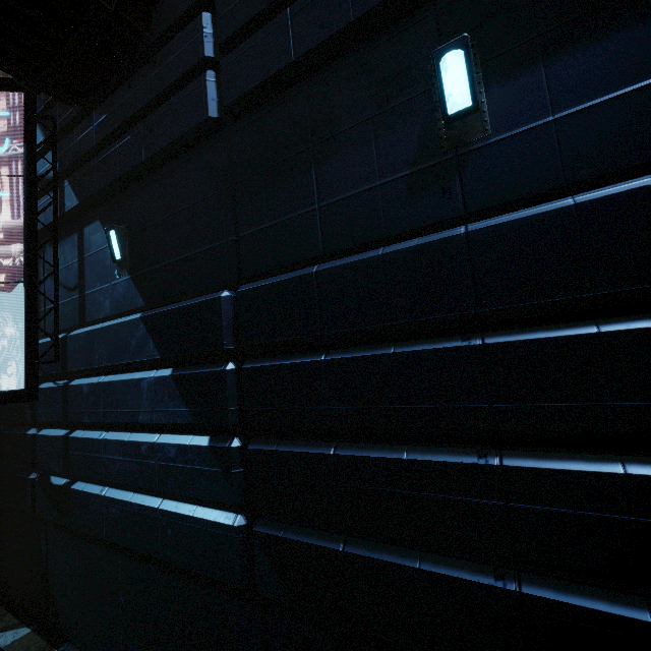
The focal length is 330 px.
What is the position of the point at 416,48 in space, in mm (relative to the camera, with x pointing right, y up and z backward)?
(907, 2763, -3244)

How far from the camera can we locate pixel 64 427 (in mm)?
6648

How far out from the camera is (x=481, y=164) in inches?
114

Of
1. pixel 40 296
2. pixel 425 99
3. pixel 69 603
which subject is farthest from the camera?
pixel 40 296

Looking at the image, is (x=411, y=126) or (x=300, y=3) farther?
(x=300, y=3)

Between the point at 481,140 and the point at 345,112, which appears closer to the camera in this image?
the point at 481,140

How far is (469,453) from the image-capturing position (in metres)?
2.71

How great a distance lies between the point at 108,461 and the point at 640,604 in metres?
6.54

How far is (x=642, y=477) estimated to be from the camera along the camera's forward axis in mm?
2135

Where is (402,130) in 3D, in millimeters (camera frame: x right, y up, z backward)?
(775, 1965, -3283)

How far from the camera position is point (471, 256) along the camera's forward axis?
2713 millimetres

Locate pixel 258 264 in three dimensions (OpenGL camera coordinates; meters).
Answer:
(-0.85, 0.78, -4.18)

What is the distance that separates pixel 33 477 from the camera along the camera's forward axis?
6891 mm

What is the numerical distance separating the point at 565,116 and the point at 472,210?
0.93 metres

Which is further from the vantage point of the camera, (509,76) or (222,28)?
(222,28)

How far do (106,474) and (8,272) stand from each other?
6877mm

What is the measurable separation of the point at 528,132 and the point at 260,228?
2.94 m

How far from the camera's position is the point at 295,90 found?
3994mm

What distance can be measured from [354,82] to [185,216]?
2988mm

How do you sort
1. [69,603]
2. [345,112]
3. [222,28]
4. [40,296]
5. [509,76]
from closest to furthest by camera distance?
1. [509,76]
2. [345,112]
3. [222,28]
4. [69,603]
5. [40,296]

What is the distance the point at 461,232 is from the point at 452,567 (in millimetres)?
2818

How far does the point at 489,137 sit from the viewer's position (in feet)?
9.43

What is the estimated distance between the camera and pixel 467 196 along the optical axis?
116 inches
